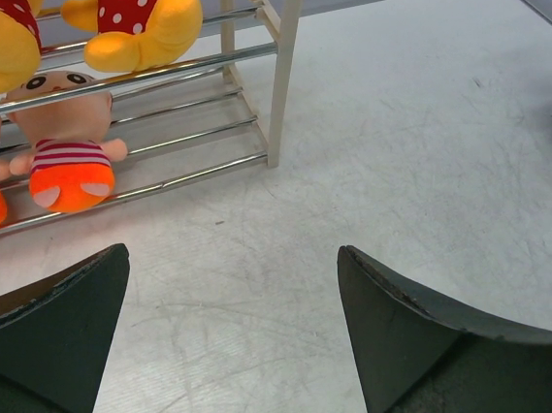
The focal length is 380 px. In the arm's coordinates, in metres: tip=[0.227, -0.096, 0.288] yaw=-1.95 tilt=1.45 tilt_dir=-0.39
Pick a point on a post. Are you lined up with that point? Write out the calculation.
Post: pixel (284, 69)
Where the gripper would land, going straight down: (234, 371)
Offset right in the image ~ 0.041 m
Offset up in the image ~ 0.248 m
Image right, in the arm's axes = (cos(yaw), sin(yaw)) = (cos(-1.95), sin(-1.95)) = (-0.370, -0.929)
Image up, in the arm's axes = (-sin(yaw), cos(yaw)) = (0.929, -0.370)
Move = offset right * image right + offset up * image up = 0.041 * (-0.370, -0.929) + 0.248 * (0.929, -0.370) = (0.215, -0.130) m
New position = tip + move = (0.227, -0.096) + (0.215, -0.130) = (0.442, -0.226) m
Distance to move = sqrt(0.215**2 + (-0.130)**2) = 0.251 m
Lined up (within 0.02 m)? 0.251 >= 0.02, so no
